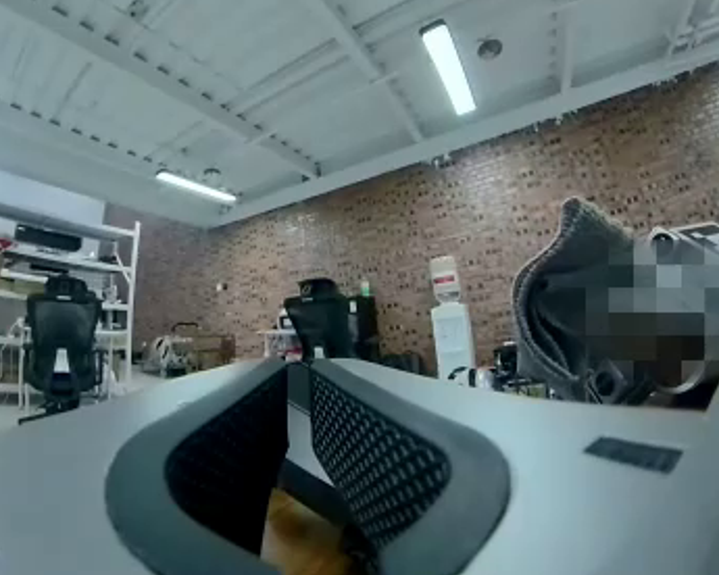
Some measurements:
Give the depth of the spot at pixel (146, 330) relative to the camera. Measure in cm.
534.7 cm
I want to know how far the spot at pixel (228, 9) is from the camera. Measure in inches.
57.4 in
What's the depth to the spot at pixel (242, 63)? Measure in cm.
201.8 cm
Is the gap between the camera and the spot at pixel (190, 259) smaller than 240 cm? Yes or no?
No
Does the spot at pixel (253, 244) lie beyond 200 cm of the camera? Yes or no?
Yes
